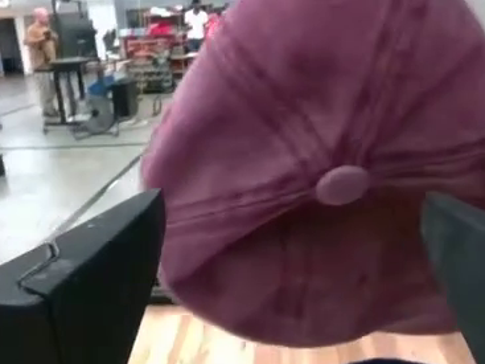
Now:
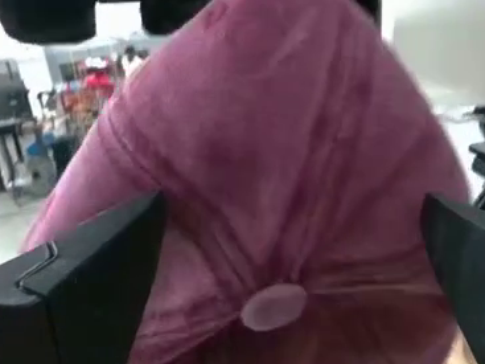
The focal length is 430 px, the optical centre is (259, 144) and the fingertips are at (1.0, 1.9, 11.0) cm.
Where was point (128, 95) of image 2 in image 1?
[232, 20]
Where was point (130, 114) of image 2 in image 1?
[233, 34]
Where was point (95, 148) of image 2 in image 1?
[208, 62]
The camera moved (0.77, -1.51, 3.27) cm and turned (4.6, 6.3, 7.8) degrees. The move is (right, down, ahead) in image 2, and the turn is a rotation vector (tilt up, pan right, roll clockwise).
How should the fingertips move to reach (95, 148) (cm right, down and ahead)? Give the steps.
Same point in image 1: (208, 62)
Lens distortion: small
Corrected for the turn = (208, 62) rotated by (-4.6, -6.3, -7.8) degrees = (152, 107)
Shift in x = 152 − 95 = 57 px
Pixels from centre = 152 − 259 = -107 px
Depth = (focal length × move right − pixels from centre × move ahead) / shift = (430 × 0.77 − (-107) × 3.27) / 57 = (331.1 − (-349.89)) / 57 = 680.99 / 57 = 11.9 cm
Right of the camera = (x − centre x) × depth / focal length = (95 − 259) × 11.9 / 430 = -4.5 cm
Down from the camera = (y − centre y) × depth / focal length = (148 − 144) × 11.9 / 430 = 0.1 cm
From the fingertips = (right, down, depth) − fingertips = (-4.5, 0.1, 11.9) − (1.0, 1.9, 11.0) = (-5.5, -1.8, 0.9) cm
Would closing now pinch that exact spot? no
